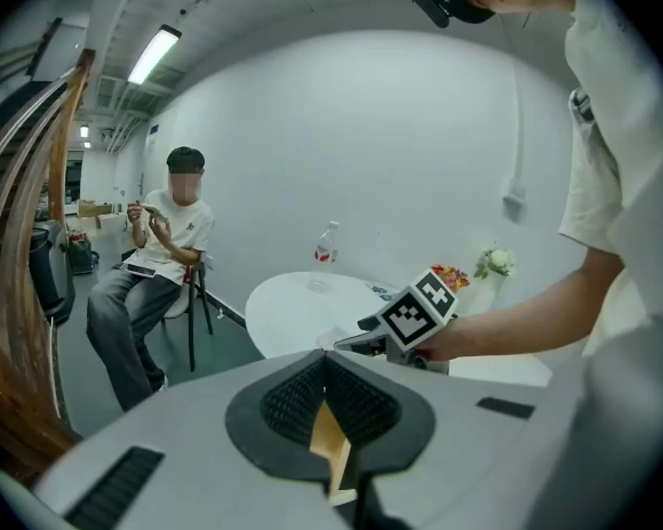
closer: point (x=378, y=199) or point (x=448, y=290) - Point (x=448, y=290)
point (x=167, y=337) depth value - 871 mm
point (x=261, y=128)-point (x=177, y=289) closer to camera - Point (x=177, y=289)
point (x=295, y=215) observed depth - 895 mm
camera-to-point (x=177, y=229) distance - 735 mm
